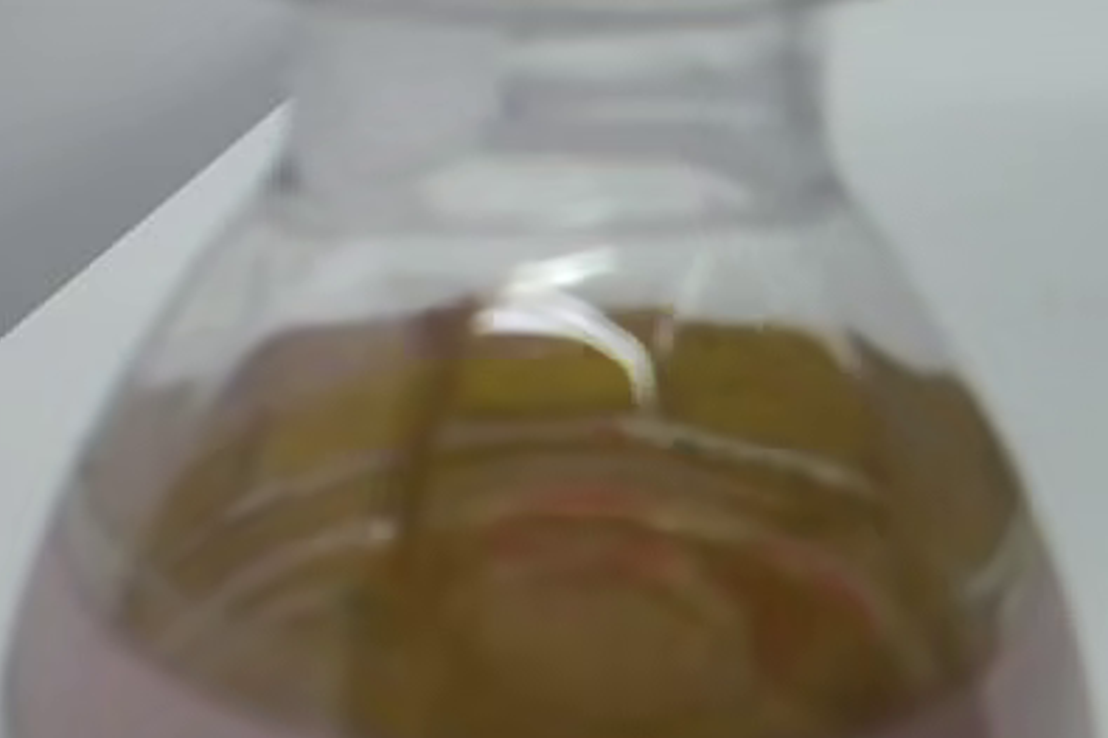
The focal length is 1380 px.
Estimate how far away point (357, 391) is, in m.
0.414
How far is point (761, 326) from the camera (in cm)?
39.2
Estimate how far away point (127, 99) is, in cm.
60.6
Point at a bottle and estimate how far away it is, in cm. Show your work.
Position in the image: (478, 484)
Edge pixels: (32, 583), (1058, 583)
Size in the image = 1058 - 32 = 1026 px
Physical size ~ 26.9 cm
Distance from the camera = focal length * physical size / size in the image = 1380 * 26.9 / 1026 = 36.2 cm
